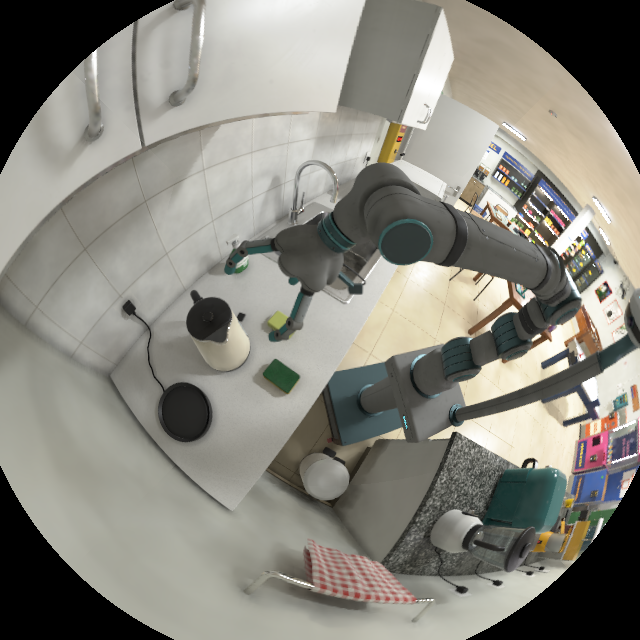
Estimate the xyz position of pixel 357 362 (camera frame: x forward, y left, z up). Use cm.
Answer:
(165.4, -30.0, -34.0)

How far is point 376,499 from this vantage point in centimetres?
74.1

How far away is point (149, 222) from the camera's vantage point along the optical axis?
0.403 meters

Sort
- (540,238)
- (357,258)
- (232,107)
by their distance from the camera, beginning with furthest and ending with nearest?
(540,238) → (357,258) → (232,107)

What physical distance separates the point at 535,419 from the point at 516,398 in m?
2.943

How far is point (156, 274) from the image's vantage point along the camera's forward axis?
52.6cm

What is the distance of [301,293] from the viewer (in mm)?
323

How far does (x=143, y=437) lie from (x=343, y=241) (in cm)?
72.6

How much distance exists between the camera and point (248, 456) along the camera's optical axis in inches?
18.92

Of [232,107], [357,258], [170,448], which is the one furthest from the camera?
[357,258]

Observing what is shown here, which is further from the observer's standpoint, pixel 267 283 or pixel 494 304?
pixel 494 304

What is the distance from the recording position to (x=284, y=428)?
0.540 m

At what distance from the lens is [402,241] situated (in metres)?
0.168

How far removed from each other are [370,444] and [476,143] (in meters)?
2.958

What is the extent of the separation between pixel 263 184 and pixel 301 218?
319 mm

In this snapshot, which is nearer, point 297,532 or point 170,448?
point 170,448

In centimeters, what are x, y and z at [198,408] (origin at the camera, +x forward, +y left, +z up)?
(50.3, 34.9, -25.5)

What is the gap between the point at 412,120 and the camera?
0.667m

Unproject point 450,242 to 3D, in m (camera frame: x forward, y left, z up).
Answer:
(0.167, -0.125, 0.074)

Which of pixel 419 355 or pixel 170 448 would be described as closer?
pixel 170 448

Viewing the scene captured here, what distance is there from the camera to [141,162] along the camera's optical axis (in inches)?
10.60

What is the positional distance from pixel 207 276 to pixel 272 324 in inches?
14.02

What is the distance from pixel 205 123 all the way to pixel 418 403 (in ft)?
2.822
